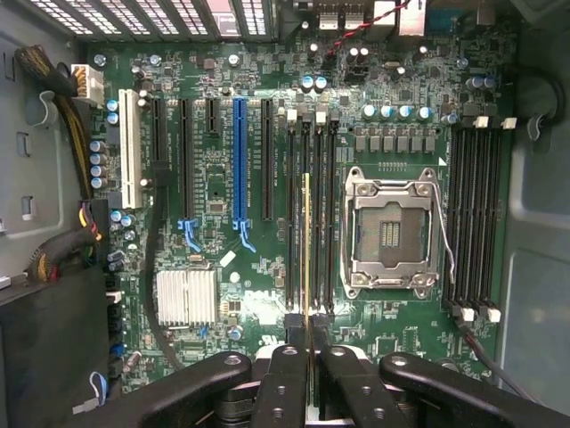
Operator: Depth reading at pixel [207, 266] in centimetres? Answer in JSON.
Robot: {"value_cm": 27.4}
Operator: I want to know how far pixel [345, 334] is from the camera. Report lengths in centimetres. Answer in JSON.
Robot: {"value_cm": 28.2}
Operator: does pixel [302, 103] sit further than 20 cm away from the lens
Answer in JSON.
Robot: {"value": true}
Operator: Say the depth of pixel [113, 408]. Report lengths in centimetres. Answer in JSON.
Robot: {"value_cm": 7.8}
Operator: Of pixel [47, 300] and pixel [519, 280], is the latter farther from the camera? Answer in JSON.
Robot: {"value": true}
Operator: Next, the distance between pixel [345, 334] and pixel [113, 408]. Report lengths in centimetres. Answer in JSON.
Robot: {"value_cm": 22.7}
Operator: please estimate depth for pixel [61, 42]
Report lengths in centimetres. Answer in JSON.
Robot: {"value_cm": 24.2}
